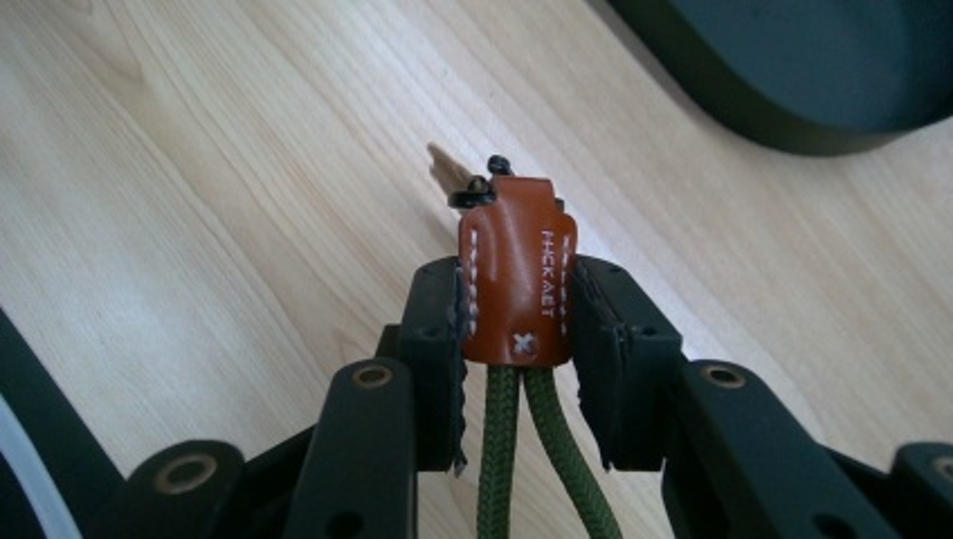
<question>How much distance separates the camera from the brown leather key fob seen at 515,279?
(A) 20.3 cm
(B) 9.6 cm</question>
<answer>B</answer>
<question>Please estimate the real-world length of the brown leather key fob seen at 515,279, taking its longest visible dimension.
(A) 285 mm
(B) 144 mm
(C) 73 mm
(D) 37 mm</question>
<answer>D</answer>
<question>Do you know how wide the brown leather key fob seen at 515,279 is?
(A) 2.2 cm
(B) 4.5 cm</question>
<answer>A</answer>
